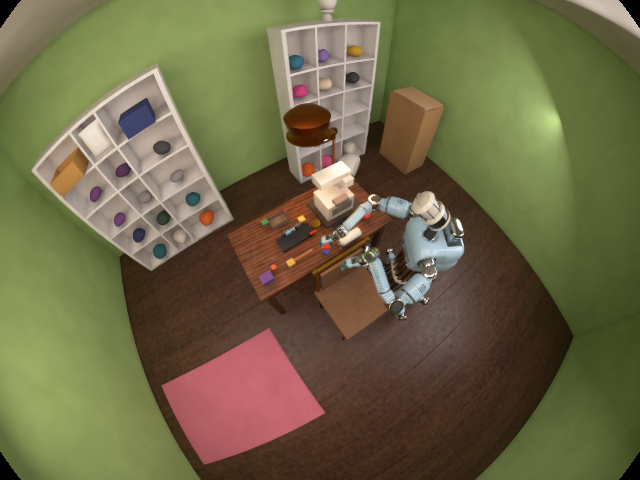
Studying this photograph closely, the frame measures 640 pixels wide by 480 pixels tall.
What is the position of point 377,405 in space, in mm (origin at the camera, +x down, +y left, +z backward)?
(1555, -540, -1740)

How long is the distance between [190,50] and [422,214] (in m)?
2.392

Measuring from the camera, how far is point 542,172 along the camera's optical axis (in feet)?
5.443

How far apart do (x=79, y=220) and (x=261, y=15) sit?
10.199 ft

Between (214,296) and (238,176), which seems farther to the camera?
(238,176)

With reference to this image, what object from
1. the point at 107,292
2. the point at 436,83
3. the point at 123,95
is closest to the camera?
the point at 123,95

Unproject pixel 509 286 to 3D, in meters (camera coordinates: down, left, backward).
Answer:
(0.589, -2.401, -2.199)

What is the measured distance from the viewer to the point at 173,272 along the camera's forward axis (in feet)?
7.989

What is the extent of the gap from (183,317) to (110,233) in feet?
4.083

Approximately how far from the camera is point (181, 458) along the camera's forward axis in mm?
1319

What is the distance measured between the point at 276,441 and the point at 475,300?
8.441ft

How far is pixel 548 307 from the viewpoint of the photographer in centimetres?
198.7

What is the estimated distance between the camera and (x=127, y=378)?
1.502 m

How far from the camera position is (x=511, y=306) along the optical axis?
6.814 ft

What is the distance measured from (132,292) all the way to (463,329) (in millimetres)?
4041

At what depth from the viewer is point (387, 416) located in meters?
1.676

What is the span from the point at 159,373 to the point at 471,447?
3.521m

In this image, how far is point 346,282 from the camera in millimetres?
1813

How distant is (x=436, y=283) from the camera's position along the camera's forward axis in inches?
90.32

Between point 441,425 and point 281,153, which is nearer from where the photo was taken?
point 441,425

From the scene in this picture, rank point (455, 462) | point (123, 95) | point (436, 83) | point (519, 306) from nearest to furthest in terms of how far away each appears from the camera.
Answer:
point (123, 95) < point (455, 462) < point (519, 306) < point (436, 83)

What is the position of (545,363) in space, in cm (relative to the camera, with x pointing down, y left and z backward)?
(159.6, -291.5, -164.2)

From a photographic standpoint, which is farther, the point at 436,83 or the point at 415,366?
the point at 436,83
